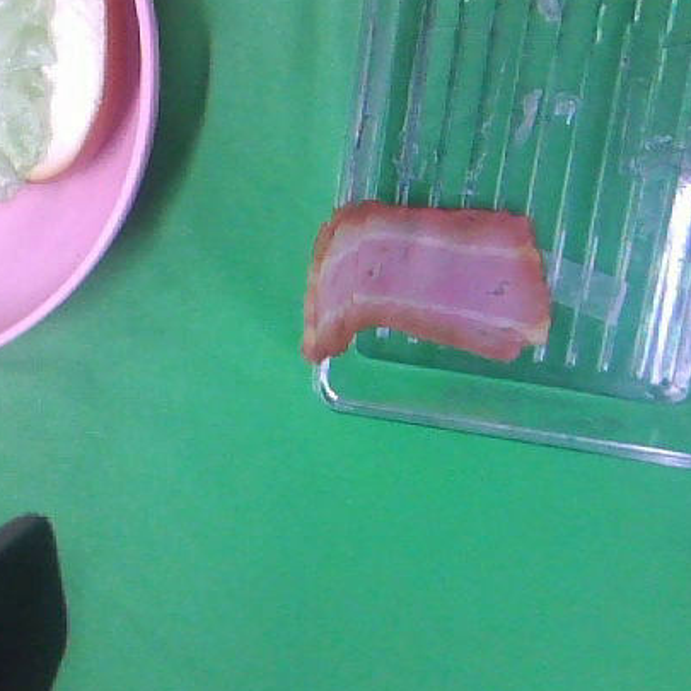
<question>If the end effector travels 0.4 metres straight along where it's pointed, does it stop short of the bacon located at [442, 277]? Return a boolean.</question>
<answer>false</answer>
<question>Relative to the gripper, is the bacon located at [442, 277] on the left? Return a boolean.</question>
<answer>false</answer>
